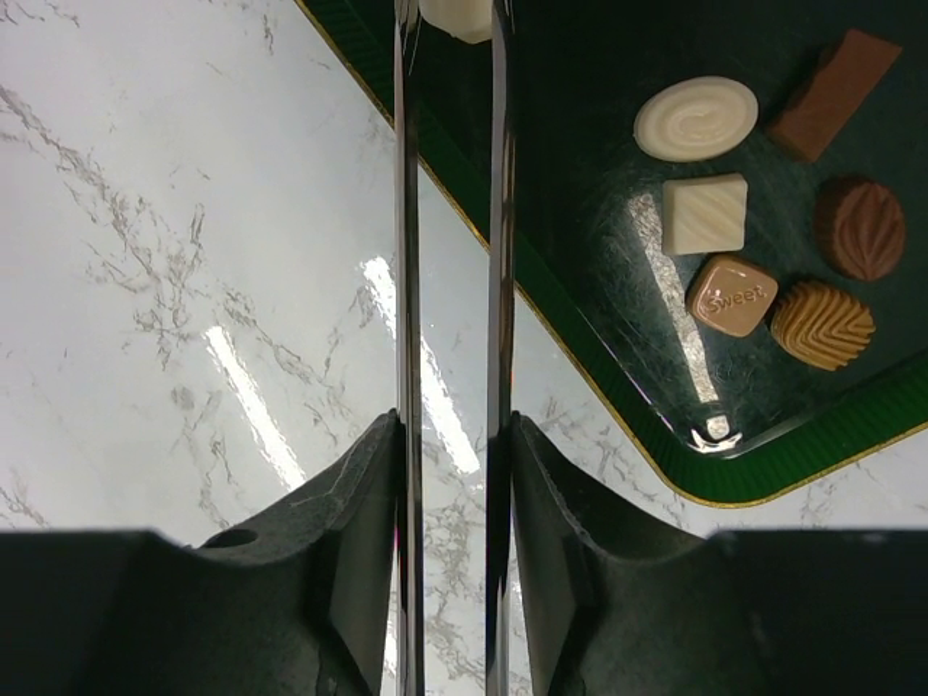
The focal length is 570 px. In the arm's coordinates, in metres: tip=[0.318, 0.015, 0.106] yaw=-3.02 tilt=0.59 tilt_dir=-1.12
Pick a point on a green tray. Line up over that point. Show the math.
Green tray: pixel (674, 380)
Going straight down, the gripper lands at: (503, 331)
Gap right in the picture ≈ 0.070 m
Gap up in the picture ≈ -0.018 m
Picture right, in the arm's axes = (cos(yaw), sin(yaw)) = (cos(-3.02), sin(-3.02)) = (-0.993, -0.121)
Picture up, in the arm's axes = (-sin(yaw), cos(yaw)) = (0.121, -0.993)
Move = gap right * picture right + gap up * picture up = 0.070 * (-0.993, -0.121) + (-0.018) * (0.121, -0.993) = (-0.072, 0.009) m
Goal = tip + move = (0.318, 0.015) + (-0.072, 0.009) = (0.246, 0.024) m
Distance to move = sqrt((-0.072)^2 + 0.009^2) = 0.073 m
Already lined up (within 0.02 m)? 0.073 >= 0.02, so no
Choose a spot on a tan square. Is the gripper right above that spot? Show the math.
Tan square: pixel (732, 293)
Going straight down, the gripper lands at: (503, 331)
Gap right in the picture ≈ 0.084 m
Gap up in the picture ≈ 0.021 m
Picture right, in the arm's axes = (cos(yaw), sin(yaw)) = (cos(-3.02), sin(-3.02)) = (-0.993, -0.121)
Picture up, in the arm's axes = (-sin(yaw), cos(yaw)) = (0.121, -0.993)
Move = gap right * picture right + gap up * picture up = 0.084 * (-0.993, -0.121) + 0.021 * (0.121, -0.993) = (-0.081, -0.031) m
Goal = tip + move = (0.318, 0.015) + (-0.081, -0.031) = (0.237, -0.016) m
Distance to move = sqrt((-0.081)^2 + (-0.031)^2) = 0.087 m
Lined up (within 0.02 m)? 0.087 >= 0.02, so no
